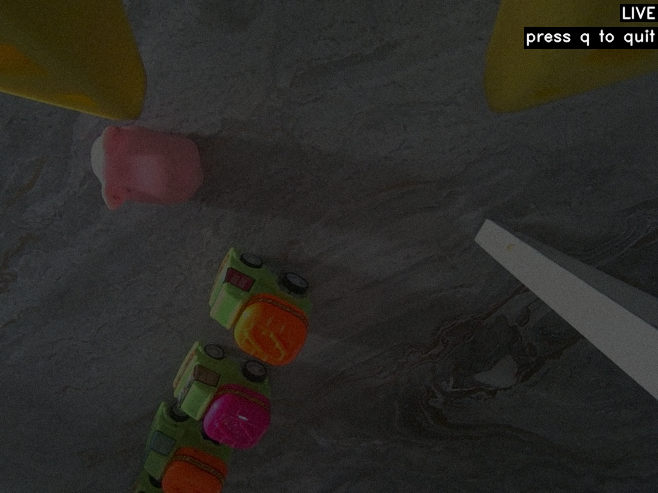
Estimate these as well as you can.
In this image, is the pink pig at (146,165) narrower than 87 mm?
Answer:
Yes.
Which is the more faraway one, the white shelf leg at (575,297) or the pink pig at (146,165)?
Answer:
pink pig
